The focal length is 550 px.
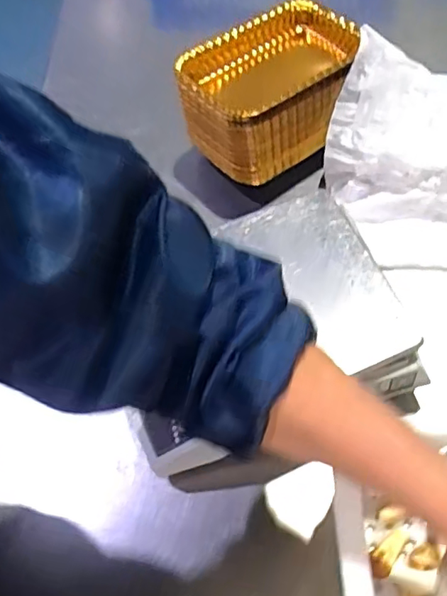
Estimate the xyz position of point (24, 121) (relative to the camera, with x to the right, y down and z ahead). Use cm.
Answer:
(-7.5, -6.6, 24.5)

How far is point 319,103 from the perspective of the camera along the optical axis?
590mm

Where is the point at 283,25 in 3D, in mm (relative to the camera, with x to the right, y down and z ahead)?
(75, -297, 667)

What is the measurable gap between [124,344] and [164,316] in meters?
0.022

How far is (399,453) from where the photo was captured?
10.65 inches

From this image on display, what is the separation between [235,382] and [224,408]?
1.6cm

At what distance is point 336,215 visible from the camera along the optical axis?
0.496m

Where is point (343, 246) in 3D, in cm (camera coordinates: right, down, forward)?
(10.5, -4.1, 46.9)

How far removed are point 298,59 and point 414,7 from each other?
58.2cm

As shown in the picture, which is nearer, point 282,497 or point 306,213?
point 282,497

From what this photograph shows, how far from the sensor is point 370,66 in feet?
1.982

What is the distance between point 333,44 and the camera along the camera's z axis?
0.657 metres

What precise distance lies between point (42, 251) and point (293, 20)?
553 mm

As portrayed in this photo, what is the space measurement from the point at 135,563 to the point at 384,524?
0.206 m

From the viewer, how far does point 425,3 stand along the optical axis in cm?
109.5

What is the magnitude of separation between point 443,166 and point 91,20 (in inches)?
32.03

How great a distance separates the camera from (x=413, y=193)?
58.6 cm

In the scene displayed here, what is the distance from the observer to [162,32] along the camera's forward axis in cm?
105.5

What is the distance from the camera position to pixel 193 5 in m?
1.003
